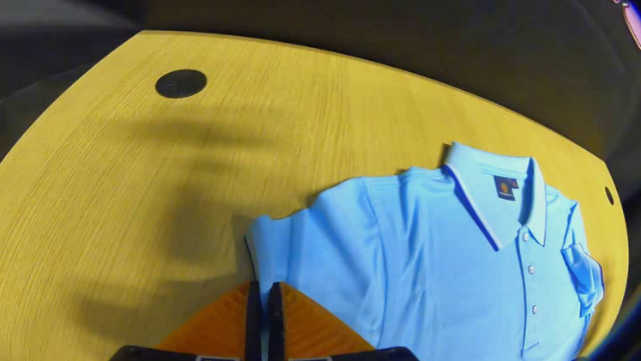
- What's the range from the camera to pixel (300, 267)? Roughly is fine.
- 16 cm
- What's the range from the camera to pixel (217, 201)? Roughly is fine.
- 18 cm
- What's the range from the camera to pixel (260, 158)? Roughly is fine.
- 22 cm
- What's the range from the camera to pixel (511, 178)? Roughly is fine.
- 27 cm
- What's the range from the camera to pixel (304, 279)? Roughly is fine.
- 15 cm
- What's the range from the camera to pixel (305, 22)? Roughly is fine.
- 29 cm
- Compute the norm of the vector from pixel (304, 279) to pixel (511, 178). Roughly is fine.
- 27 cm
